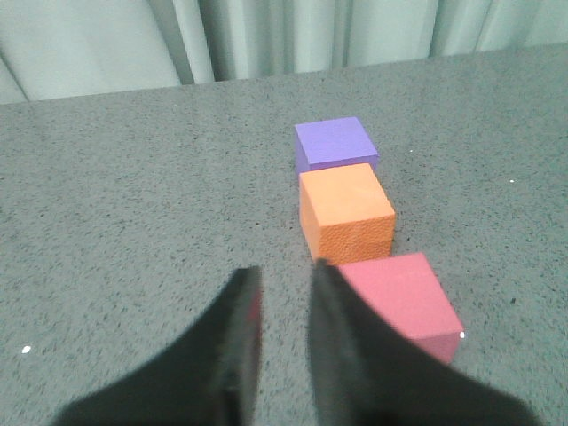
<question>Determine whether pixel column 75, row 42 is located at a distance greater than 39 cm from the camera. Return a boolean.</question>
<answer>True</answer>
<question>what is the distance from camera to pixel column 116, row 113 minus the distance to pixel column 433, row 371</question>
<answer>47.6 cm.</answer>
<question>Could you work out the distance between pixel column 101, row 368 and pixel column 438, row 327?</question>
<answer>22.5 cm.</answer>
<question>Tell me the distance from the viewpoint to pixel column 438, row 327.</question>
<answer>25.0 cm.</answer>
<question>Using depth, how far is pixel column 75, row 42 from pixel column 433, row 371?</question>
<answer>58.6 cm.</answer>
<question>please estimate depth for pixel column 101, row 368</question>
<answer>30.2 cm.</answer>
<question>how far away is pixel column 501, row 219 from the camera in this shot</question>
<answer>39.0 cm.</answer>
